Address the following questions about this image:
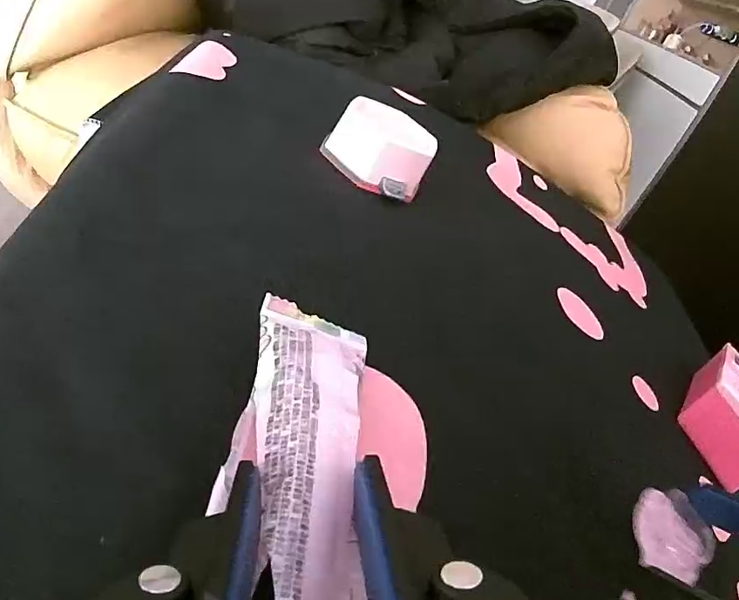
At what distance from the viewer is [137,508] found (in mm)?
116

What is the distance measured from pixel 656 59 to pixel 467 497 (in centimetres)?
300.2

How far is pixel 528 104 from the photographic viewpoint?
1.904 ft

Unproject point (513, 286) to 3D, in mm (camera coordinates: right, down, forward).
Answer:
(86, -9, 313)

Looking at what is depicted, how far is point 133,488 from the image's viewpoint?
0.390ft

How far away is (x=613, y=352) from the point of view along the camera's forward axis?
1.084 ft

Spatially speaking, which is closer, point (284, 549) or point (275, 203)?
point (284, 549)

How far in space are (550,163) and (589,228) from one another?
11.3 centimetres

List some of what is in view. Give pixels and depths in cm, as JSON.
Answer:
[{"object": "pink wrapper", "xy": [309, 439], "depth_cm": 12.7}]

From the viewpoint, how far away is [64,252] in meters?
0.160

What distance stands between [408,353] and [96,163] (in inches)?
6.06

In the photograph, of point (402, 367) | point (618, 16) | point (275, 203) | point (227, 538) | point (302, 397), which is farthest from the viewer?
point (618, 16)

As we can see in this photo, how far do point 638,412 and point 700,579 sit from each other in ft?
0.360

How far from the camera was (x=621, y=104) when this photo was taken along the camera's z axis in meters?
2.547

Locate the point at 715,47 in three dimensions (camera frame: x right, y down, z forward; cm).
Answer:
(193.8, -141.7, 225.0)

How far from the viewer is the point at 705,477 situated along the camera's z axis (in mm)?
288

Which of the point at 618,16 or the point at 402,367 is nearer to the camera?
the point at 402,367

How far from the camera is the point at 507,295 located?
30.1 cm
